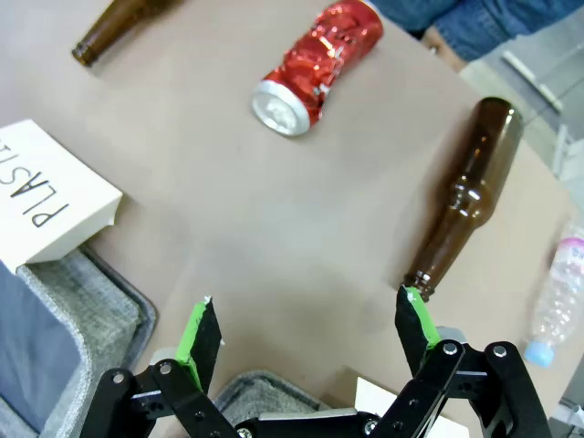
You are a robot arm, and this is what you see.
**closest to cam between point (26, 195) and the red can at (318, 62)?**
Point (26, 195)

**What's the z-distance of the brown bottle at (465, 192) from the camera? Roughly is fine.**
~228mm

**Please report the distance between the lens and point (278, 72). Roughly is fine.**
~223mm

